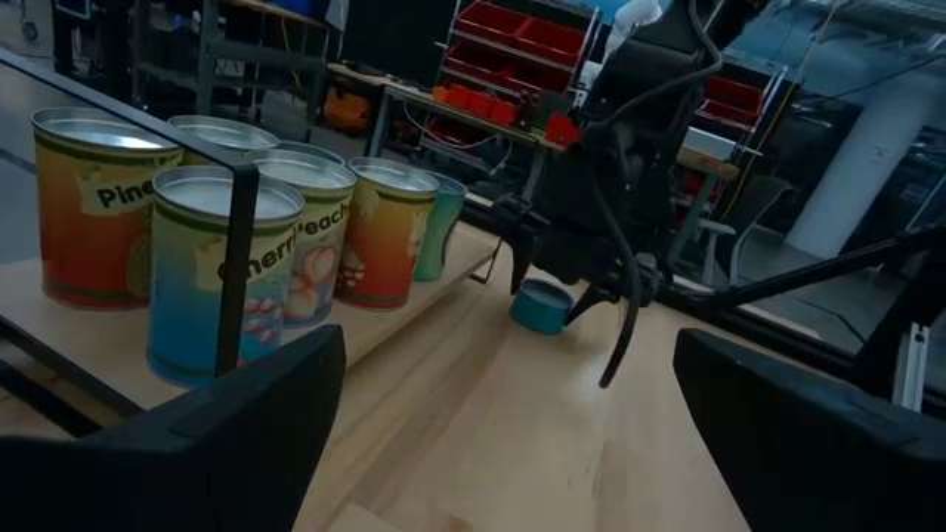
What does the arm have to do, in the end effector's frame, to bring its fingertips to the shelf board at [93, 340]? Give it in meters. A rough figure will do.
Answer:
Left by 0.22 meters, then down by 0.07 meters, then forward by 0.13 meters
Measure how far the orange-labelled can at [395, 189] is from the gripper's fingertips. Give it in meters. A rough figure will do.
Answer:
0.25 meters
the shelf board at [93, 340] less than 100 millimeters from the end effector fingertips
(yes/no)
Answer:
No
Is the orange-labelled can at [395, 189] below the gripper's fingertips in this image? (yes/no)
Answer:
No
